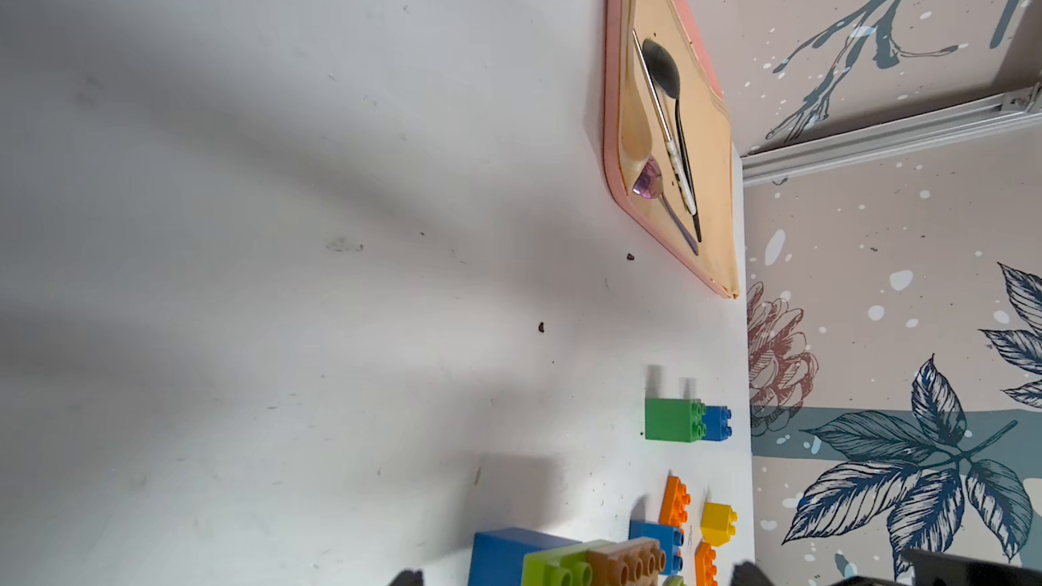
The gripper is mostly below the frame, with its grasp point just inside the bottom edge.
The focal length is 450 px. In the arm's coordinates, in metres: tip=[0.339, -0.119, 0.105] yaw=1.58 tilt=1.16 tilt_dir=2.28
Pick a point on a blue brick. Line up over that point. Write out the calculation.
Blue brick: pixel (502, 548)
Spot straight below the gripper: (319, 530)
Gap right in the image ≈ 0.074 m
Gap up in the image ≈ -0.021 m
Image right, in the arm's axes = (cos(yaw), sin(yaw)) = (cos(1.58), sin(1.58)) = (-0.009, 1.000)
Image up, in the arm's axes = (-sin(yaw), cos(yaw)) = (-1.000, -0.009)
Move = gap right × image right + gap up × image up = 0.074 × (-0.009, 1.000) + (-0.021) × (-1.000, -0.009) = (0.020, 0.074) m
New position = tip + move = (0.339, -0.119) + (0.020, 0.074) = (0.359, -0.045) m
Distance to move = √(0.020² + 0.074²) = 0.077 m
Lined up before moving (within 0.02 m)? 0.077 ≥ 0.02, so no
